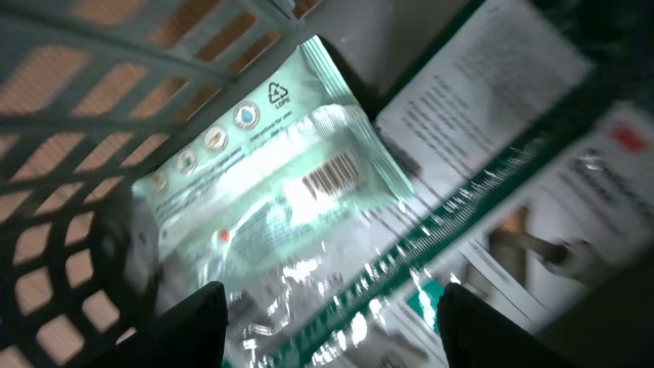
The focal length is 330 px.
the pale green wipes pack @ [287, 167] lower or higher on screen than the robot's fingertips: higher
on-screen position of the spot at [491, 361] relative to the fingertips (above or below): below
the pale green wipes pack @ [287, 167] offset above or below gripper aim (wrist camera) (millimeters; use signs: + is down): -10
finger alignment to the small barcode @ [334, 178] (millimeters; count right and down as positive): [+3, -7]
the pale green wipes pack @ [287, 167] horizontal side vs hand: left
